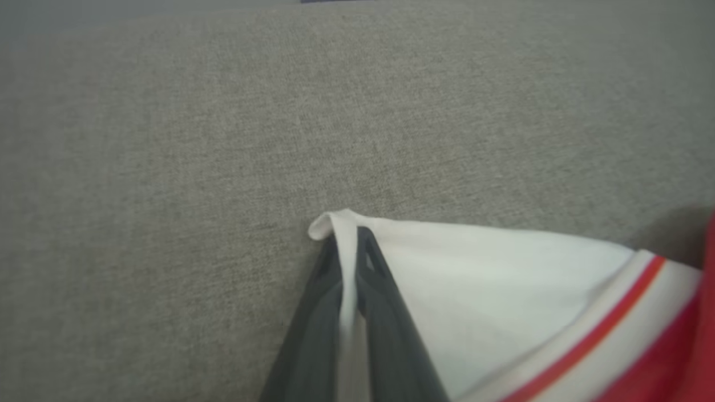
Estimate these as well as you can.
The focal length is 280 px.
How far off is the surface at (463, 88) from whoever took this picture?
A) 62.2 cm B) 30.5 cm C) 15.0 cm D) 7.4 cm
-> C)
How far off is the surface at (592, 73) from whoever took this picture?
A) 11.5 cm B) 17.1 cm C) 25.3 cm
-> B)
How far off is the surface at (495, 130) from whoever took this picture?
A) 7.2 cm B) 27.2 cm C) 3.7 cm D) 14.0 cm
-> D)
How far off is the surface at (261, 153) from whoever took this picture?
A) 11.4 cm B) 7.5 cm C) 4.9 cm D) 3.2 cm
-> A)
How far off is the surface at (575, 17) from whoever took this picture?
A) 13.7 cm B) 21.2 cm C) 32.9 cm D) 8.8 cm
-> B)
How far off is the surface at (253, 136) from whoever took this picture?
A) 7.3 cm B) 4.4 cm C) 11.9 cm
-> C)
